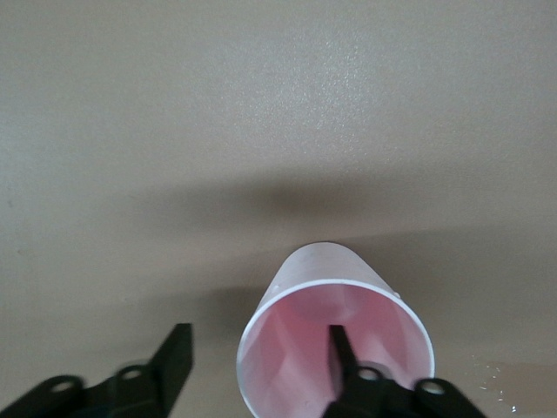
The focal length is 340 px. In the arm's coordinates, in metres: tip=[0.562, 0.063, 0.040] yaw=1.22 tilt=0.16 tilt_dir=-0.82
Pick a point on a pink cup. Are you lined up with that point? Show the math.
Pink cup: pixel (300, 348)
Spot straight below the gripper: (260, 340)
Error right in the image ≈ 0.019 m
Error up in the image ≈ -0.017 m
Image right, in the arm's axes = (cos(yaw), sin(yaw)) = (cos(1.22), sin(1.22)) = (0.344, 0.939)
Image up, in the arm's axes = (-sin(yaw), cos(yaw)) = (-0.939, 0.344)
Move = error right · image right + error up · image up = 0.019 · (0.344, 0.939) + (-0.017) · (-0.939, 0.344) = (0.022, 0.012) m
Target = tip + move = (0.562, 0.063) + (0.022, 0.012) = (0.584, 0.075) m
Distance to move = √(0.022² + 0.012²) = 0.025 m
Lined up (within 0.02 m)? 0.025 ≥ 0.02, so no
